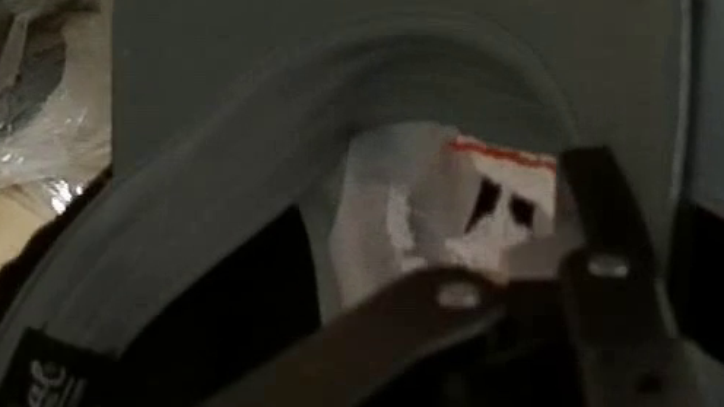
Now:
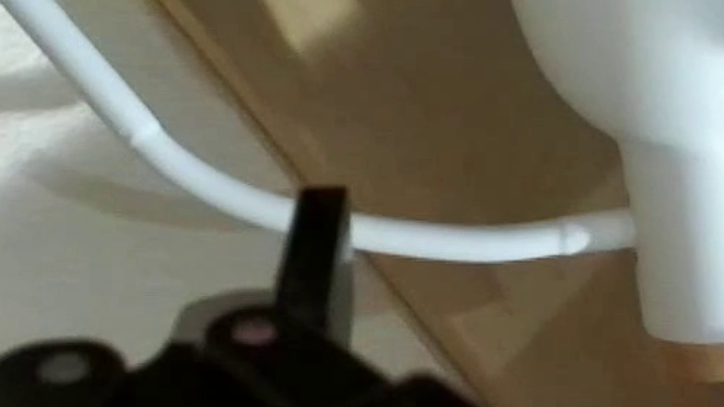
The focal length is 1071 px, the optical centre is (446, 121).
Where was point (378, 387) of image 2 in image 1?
on the gripper
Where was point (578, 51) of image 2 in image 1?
out of view
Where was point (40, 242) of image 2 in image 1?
out of view
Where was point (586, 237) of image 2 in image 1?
out of view
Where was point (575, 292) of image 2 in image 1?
out of view
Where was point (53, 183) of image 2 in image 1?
out of view
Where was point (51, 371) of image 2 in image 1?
on the gripper
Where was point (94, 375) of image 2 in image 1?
on the gripper
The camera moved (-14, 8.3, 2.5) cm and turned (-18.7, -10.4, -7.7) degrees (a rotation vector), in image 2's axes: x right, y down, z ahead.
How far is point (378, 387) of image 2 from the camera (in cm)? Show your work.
In image 1: it moves with the camera, so can't triangulate
Depth: about 9.8 cm
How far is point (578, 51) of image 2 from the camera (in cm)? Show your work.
In image 1: out of view, so can't triangulate
Depth: about 34.6 cm
